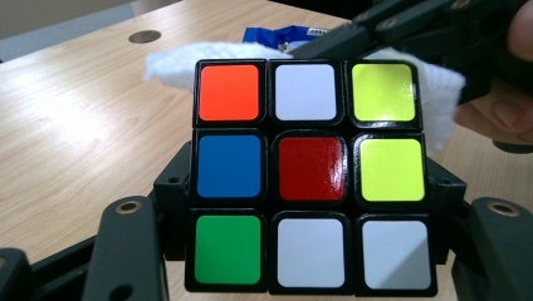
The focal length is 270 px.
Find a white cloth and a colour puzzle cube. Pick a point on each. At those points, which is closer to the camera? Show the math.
White cloth: at (435, 75), depth ≈ 9.6 cm
Colour puzzle cube: at (308, 201), depth ≈ 6.9 cm
Depths: 6.9 < 9.6
Closer: colour puzzle cube
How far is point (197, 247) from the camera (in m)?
0.069
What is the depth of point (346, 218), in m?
0.067
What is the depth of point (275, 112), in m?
0.072
